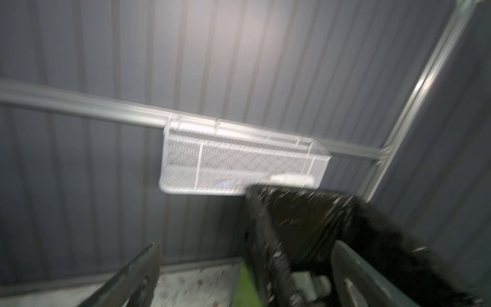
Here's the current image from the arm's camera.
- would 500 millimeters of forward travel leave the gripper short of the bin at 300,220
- nope
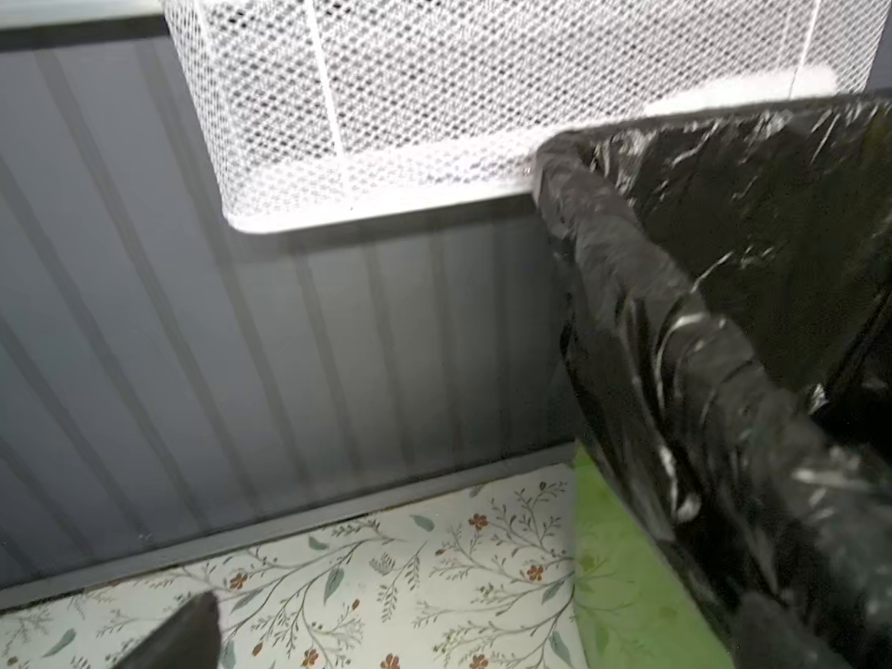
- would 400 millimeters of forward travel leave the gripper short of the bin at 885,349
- nope
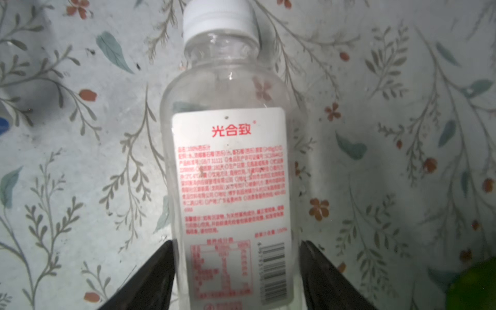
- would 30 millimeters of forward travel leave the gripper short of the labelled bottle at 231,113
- nope
